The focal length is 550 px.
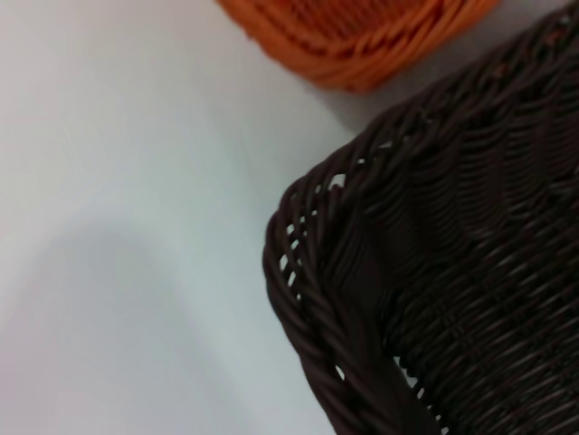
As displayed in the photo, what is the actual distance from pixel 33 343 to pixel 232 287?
9.9cm

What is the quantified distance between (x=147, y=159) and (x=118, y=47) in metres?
0.066

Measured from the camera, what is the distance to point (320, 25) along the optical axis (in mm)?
285

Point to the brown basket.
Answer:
(434, 273)

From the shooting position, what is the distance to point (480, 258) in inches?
9.63

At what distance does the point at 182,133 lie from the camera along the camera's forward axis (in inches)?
11.25

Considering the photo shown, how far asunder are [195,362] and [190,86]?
5.58 inches

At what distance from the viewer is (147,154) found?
28.5cm

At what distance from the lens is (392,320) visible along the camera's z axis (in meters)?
0.244

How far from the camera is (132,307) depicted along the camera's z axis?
0.268m

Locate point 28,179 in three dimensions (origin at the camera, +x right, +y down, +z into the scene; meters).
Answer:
(-0.138, -0.020, 0.285)

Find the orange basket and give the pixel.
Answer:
[362,37]

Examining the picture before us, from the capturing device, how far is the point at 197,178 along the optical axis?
28.0 centimetres

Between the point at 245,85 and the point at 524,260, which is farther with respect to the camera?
the point at 245,85

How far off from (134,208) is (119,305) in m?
0.049

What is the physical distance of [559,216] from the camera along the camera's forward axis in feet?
0.799

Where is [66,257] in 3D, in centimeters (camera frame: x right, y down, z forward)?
(-11.4, 1.9, 27.5)

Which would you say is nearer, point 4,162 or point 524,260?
point 524,260

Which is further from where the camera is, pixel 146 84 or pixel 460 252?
pixel 146 84
